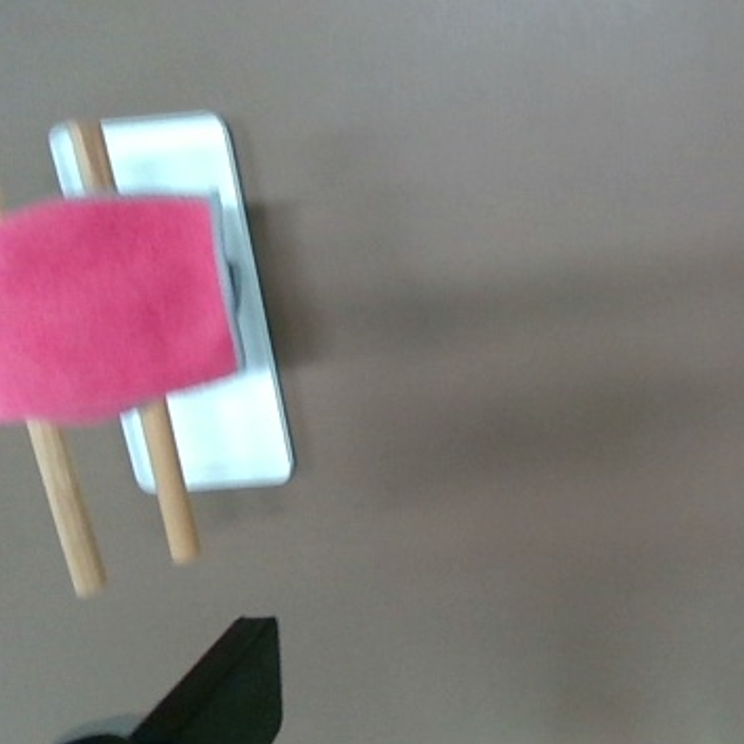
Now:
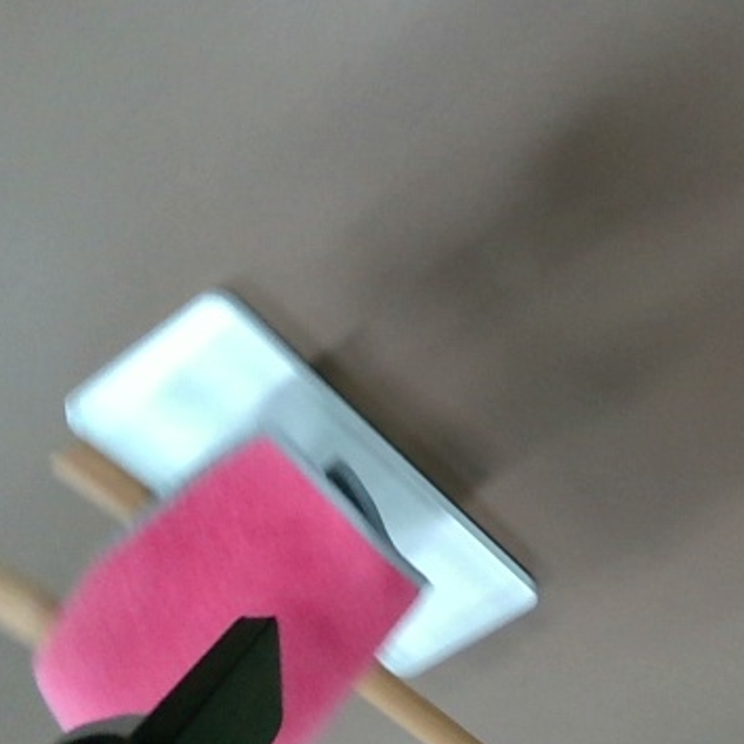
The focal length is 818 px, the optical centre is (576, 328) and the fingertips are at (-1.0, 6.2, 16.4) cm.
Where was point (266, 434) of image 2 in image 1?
[207, 202]
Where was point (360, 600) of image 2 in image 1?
[195, 347]
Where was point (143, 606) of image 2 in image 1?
[62, 247]
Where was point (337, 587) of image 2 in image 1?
[186, 328]
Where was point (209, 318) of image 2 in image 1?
[205, 130]
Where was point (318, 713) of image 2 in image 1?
[115, 395]
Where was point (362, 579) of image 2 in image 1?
[205, 334]
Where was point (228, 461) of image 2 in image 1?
[173, 201]
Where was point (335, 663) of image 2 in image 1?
[153, 371]
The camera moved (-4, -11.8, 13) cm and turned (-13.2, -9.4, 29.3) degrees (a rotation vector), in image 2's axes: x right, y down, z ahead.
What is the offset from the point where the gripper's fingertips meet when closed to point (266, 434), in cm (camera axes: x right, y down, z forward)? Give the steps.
Same point in image 1: (207, 202)
Lens distortion: small
With the camera's turn undone = (207, 202) rotated by (13.2, 9.4, -29.3) degrees = (284, 186)
Disparity in y = 186 - 434 = -248 px
Pixels from centre = 186 - 328 = -142 px
Depth = (focal length × move down - pixels from centre × move ahead) / disparity = (818 × (-11.8) - (-142) × 13) / (-248) = (-9652.4 - (-1846)) / (-248) = -7806.4 / (-248) = 31.5 cm
Right of the camera = (x - centre x) × depth / focal length = (266 - 576) × 31.5 / 818 = -11.9 cm
Down from the camera = (y - centre y) × depth / focal length = (434 - 328) × 31.5 / 818 = 4.1 cm
From the fingertips = (right, down, depth) - fingertips = (-11.9, 4.1, 31.5) - (-1.0, 6.2, 16.4) = (-10.9, -2.1, 15.1) cm
Would the fingertips close on that exact spot? no
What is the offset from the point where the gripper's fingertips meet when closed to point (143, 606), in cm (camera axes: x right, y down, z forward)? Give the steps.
Same point in image 1: (62, 247)
Lens distortion: small
With the camera's turn undone = (62, 247) rotated by (13.2, 9.4, -29.3) degrees = (202, 290)
Disparity in y = 290 - 606 = -316 px
Pixels from centre = 290 - 328 = -38 px
Depth = (focal length × move down - pixels from centre × move ahead) / disparity = (818 × (-11.8) - (-38) × 13) / (-316) = (-9652.4 - (-494)) / (-316) = -9158.4 / (-316) = 29.0 cm
Right of the camera ≈ -15.5 cm
Down from the camera ≈ 10.0 cm
From the fingertips = (right, down, depth) - fingertips = (-15.5, 10.0, 29.0) - (-1.0, 6.2, 16.4) = (-14.5, 3.8, 12.6) cm
Would the fingertips close on that exact spot? no
